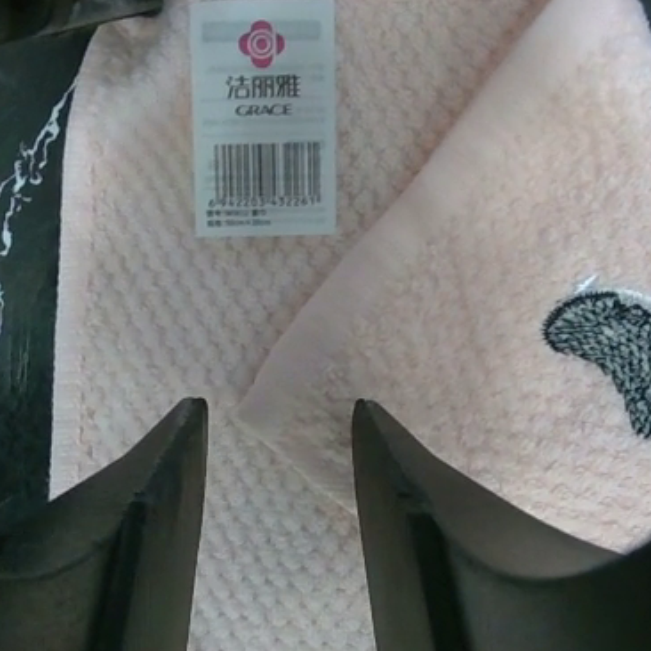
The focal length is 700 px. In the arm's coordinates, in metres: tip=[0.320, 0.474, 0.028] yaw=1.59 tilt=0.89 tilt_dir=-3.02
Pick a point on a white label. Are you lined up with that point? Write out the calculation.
White label: pixel (262, 48)
Where the gripper would land if lowered vertically: (286, 412)
Offset right in the image ≈ -0.003 m
Offset up in the image ≈ 0.083 m
Image right, in the arm's axes = (cos(yaw), sin(yaw)) = (cos(1.59), sin(1.59)) = (-0.019, 1.000)
Image up, in the arm's axes = (-sin(yaw), cos(yaw)) = (-1.000, -0.019)
Move = offset right × image right + offset up × image up = -0.003 × (-0.019, 1.000) + 0.083 × (-1.000, -0.019) = (-0.083, -0.005) m
Target = tip + move = (0.320, 0.474) + (-0.083, -0.005) = (0.237, 0.469) m
Distance to move = √((-0.083)² + (-0.005)²) = 0.083 m
Lined up (within 0.02 m)? 0.083 ≥ 0.02, so no
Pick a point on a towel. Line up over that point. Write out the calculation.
Towel: pixel (534, 280)
Where the gripper would land if lowered vertically: (286, 412)
Offset right in the image ≈ 0.057 m
Offset up in the image ≈ 0.030 m
Image right, in the arm's axes = (cos(yaw), sin(yaw)) = (cos(1.59), sin(1.59)) = (-0.019, 1.000)
Image up, in the arm's axes = (-sin(yaw), cos(yaw)) = (-1.000, -0.019)
Move = offset right × image right + offset up × image up = 0.057 × (-0.019, 1.000) + 0.030 × (-1.000, -0.019) = (-0.031, 0.056) m
Target = tip + move = (0.320, 0.474) + (-0.031, 0.056) = (0.289, 0.530) m
Distance to move = √((-0.031)² + 0.056²) = 0.064 m
Lined up to begin with (within 0.02 m)? 0.064 ≥ 0.02, so no
